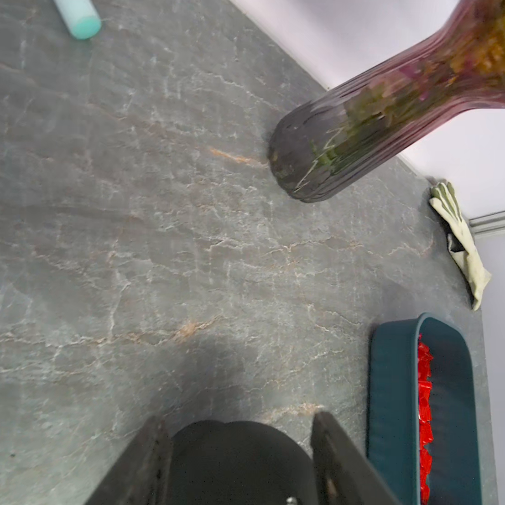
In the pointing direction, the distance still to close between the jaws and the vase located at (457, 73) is 19cm.
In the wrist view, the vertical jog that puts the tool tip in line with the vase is 10cm up.
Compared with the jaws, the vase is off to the right.
